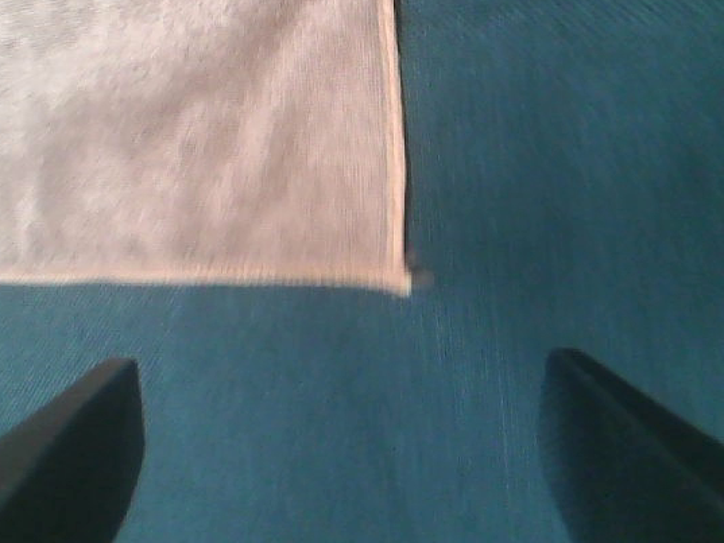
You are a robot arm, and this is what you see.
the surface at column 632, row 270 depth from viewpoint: 19 cm.
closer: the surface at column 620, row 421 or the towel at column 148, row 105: The surface at column 620, row 421.
